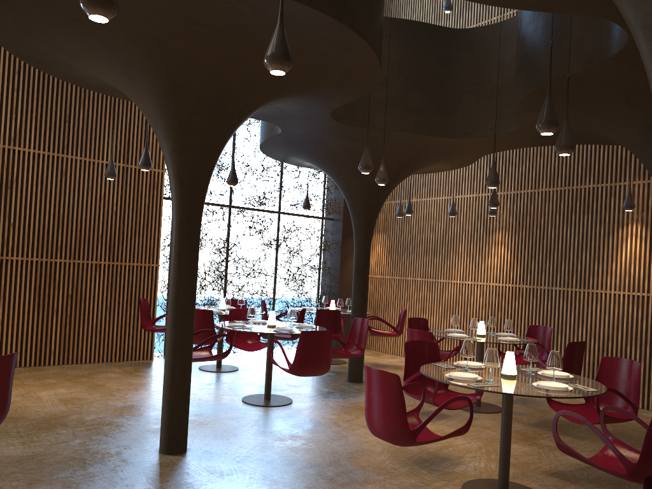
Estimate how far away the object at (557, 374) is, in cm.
552.9
